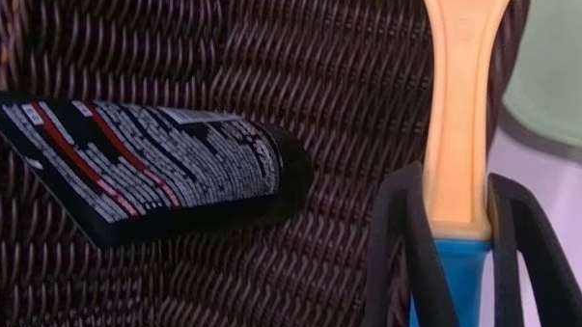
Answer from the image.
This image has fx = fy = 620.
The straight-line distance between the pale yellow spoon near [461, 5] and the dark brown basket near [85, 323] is 254 millimetres.
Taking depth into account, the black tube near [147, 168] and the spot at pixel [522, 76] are 158 millimetres apart.
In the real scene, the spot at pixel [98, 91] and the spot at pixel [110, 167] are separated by 78 millimetres, point to point.
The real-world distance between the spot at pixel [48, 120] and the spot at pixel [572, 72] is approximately 200 millimetres.
